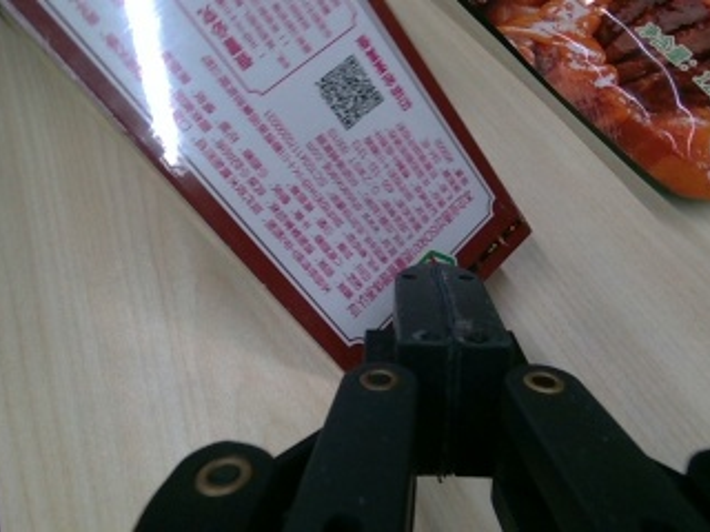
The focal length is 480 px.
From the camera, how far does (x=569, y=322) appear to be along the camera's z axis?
12.5 cm

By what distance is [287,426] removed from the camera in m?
0.126

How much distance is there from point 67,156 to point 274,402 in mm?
127

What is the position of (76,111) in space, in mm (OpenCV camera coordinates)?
(-109, -61, 195)

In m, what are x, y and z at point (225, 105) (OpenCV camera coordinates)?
(-0.026, -0.033, 0.101)

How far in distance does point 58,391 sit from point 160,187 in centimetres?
7.1

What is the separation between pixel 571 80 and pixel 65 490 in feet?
0.625

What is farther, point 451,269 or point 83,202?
point 83,202

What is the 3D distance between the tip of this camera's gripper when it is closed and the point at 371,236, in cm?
1.8

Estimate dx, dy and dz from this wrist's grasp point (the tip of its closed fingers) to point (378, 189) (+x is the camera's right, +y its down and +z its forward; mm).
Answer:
(-10, -24, 1)

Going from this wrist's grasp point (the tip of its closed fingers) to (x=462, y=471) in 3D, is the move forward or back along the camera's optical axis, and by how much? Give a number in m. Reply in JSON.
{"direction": "back", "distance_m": 0.034}

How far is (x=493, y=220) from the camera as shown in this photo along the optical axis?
123 mm

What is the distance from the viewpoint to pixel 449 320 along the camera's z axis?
0.078 m

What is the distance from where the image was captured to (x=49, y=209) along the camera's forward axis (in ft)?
0.571

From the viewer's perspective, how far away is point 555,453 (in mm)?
53

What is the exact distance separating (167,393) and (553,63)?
0.159 meters

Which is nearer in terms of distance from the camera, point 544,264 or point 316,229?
point 316,229

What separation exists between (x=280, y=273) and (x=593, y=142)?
0.109m

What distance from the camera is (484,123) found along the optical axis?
160mm

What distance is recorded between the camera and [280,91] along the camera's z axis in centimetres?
10.3

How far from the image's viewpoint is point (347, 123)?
4.26 inches

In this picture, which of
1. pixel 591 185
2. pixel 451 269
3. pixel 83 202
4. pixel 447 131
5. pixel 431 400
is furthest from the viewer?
pixel 83 202

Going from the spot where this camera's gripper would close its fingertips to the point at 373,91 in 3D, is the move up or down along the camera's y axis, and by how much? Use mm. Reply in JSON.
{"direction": "up", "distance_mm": 46}

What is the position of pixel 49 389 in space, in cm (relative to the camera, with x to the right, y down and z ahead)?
(-8.7, 3.5, 14.3)

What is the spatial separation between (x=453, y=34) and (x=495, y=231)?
98 mm

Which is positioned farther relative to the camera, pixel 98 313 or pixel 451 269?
pixel 98 313

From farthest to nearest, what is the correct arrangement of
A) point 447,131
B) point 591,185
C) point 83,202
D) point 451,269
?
point 83,202 → point 591,185 → point 447,131 → point 451,269
